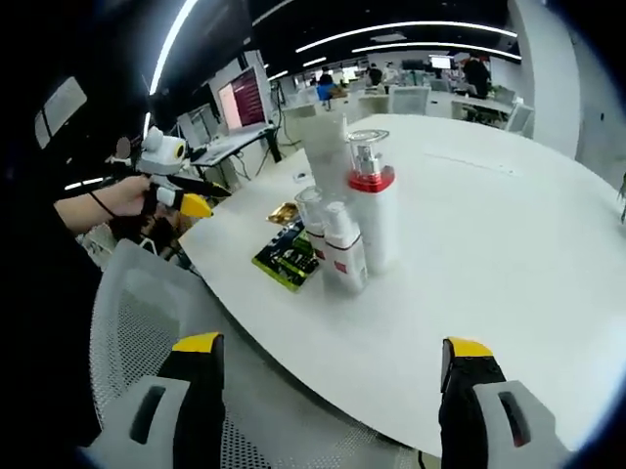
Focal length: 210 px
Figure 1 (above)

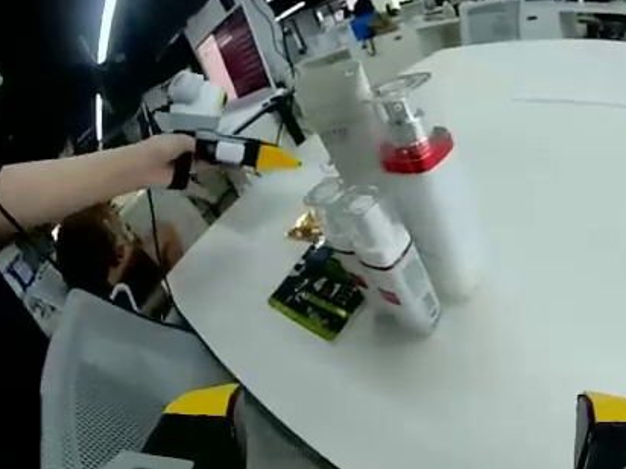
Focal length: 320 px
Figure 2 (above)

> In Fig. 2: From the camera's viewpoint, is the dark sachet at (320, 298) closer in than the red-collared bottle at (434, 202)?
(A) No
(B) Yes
A
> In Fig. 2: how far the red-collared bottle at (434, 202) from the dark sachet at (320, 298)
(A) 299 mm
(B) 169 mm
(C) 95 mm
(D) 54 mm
B
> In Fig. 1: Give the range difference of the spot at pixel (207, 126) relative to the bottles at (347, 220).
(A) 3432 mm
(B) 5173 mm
A
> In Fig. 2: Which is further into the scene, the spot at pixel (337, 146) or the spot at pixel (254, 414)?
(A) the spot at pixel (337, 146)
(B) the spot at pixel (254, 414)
B
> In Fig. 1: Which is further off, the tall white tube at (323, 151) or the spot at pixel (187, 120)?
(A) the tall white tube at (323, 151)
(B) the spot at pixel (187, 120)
B
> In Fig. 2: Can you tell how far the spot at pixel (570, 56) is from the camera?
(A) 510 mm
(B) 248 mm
A
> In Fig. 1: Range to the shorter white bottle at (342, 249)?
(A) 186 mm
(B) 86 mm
A
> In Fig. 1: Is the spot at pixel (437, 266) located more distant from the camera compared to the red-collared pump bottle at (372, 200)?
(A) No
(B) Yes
B
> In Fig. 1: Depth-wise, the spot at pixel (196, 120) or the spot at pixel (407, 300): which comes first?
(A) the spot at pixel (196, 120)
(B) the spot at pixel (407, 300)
B
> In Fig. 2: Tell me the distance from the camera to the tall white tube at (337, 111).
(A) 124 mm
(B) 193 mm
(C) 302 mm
B
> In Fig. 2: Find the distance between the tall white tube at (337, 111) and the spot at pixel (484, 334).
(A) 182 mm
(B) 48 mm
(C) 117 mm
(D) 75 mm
A
